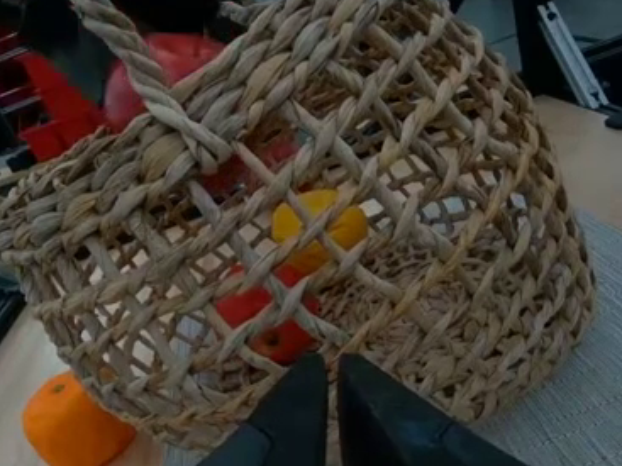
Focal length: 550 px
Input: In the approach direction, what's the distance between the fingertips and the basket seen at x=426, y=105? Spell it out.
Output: nine centimetres
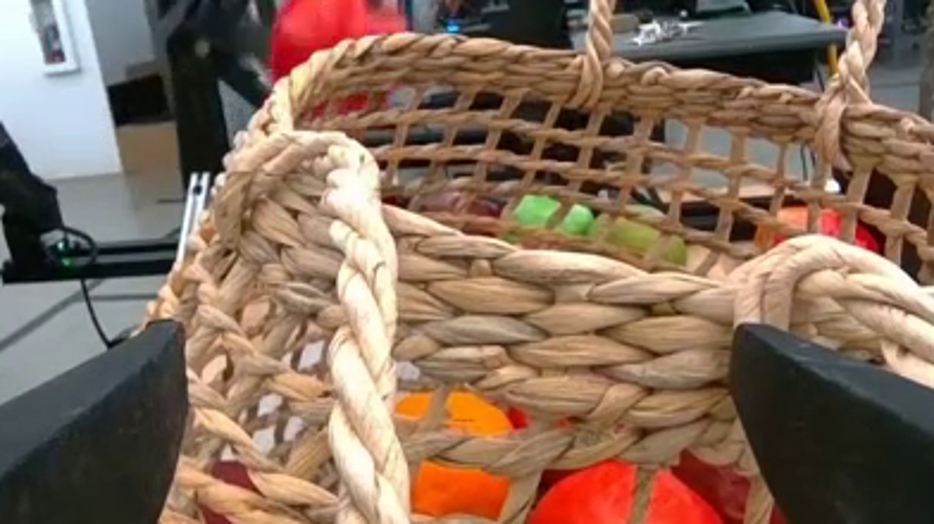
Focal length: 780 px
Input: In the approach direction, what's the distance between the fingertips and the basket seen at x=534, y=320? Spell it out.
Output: four centimetres
